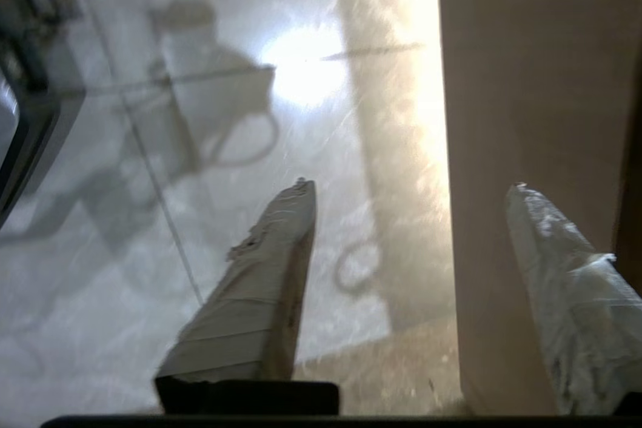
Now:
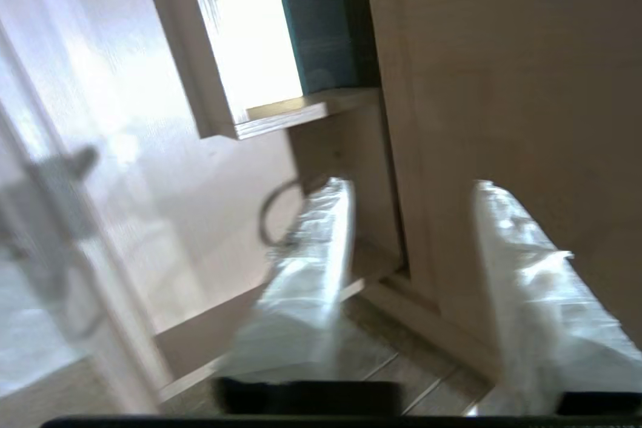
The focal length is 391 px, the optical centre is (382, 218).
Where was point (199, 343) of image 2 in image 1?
out of view
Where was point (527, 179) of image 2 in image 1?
out of view
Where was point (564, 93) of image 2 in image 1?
out of view
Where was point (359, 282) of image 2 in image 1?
out of view
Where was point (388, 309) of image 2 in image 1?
out of view
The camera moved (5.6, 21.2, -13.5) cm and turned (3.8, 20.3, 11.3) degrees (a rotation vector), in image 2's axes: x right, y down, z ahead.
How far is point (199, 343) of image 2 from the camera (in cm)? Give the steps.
In image 1: out of view, so can't triangulate
Depth ≈ 51.0 cm
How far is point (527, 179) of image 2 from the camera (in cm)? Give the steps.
In image 1: out of view, so can't triangulate
Depth ≈ 34.3 cm
